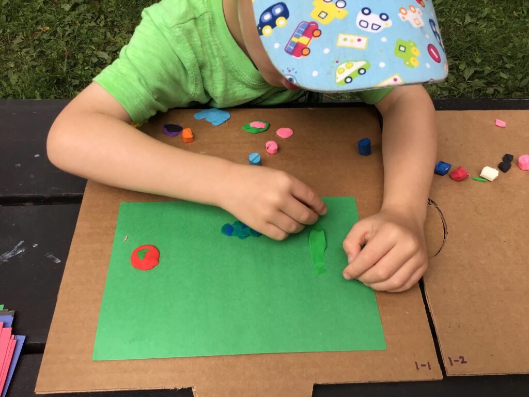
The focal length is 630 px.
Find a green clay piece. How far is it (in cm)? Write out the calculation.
Location: (317, 247)
Opposite edges: (315, 223), (320, 273)
Span in pixels = sqrt((320 - 315)^2 + (273 - 223)^2) = 50 px
Physical span ≈ 5.4 cm
Distance = focal length * physical span / span in pixels = 630 * 5.4 / 50 = 68.0 cm
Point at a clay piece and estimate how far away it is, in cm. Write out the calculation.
Location: (238, 230)
Opposite edges: (220, 228), (261, 234)
Span in pixels = sqrt((261 - 220)^2 + (234 - 228)^2) = 41 px
Physical span ≈ 4.4 cm
Distance = focal length * physical span / span in pixels = 630 * 4.4 / 41 = 67.6 cm
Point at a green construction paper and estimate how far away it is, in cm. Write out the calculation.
Location: (230, 288)
Opposite edges: (106, 284), (374, 294)
Span in pixels = sqrt((374 - 106)^2 + (294 - 284)^2) = 268 px
Physical span ≈ 27.3 cm
Distance = focal length * physical span / span in pixels = 630 * 27.3 / 268 = 64.2 cm
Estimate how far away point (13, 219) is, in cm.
69.6
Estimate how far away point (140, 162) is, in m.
0.682
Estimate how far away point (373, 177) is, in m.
0.738
